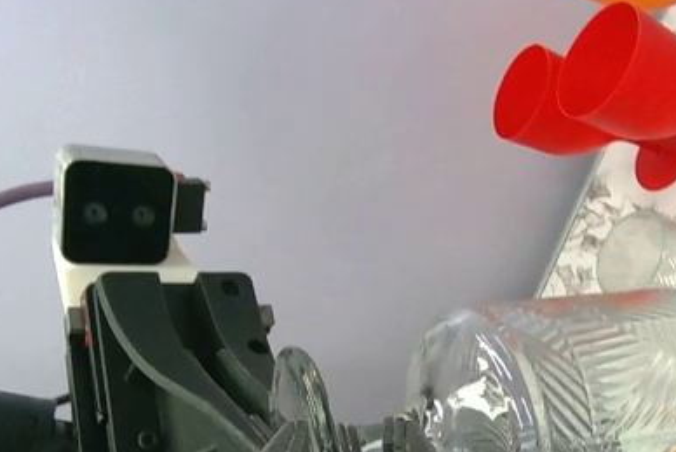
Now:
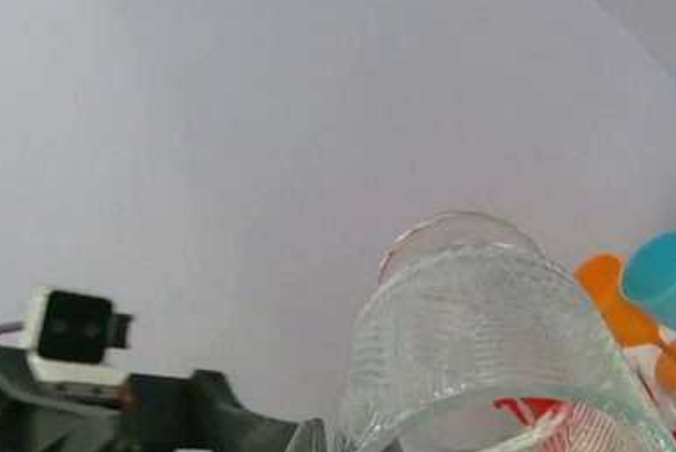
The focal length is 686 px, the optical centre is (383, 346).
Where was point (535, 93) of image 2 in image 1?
out of view
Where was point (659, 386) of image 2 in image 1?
out of view
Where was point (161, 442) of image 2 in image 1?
moved
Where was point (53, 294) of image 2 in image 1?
moved
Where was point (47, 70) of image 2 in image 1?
out of view
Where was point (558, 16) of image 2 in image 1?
out of view
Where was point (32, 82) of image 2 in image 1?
out of view
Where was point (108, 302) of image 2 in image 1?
moved
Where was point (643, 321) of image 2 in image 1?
out of view
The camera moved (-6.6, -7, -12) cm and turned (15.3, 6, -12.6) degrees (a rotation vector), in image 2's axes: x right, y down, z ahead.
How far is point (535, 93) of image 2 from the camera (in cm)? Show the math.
Match in image 1: out of view, so can't triangulate
Depth ~ 82.9 cm
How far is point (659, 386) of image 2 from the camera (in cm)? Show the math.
Match in image 1: out of view, so can't triangulate
Depth ~ 80.3 cm
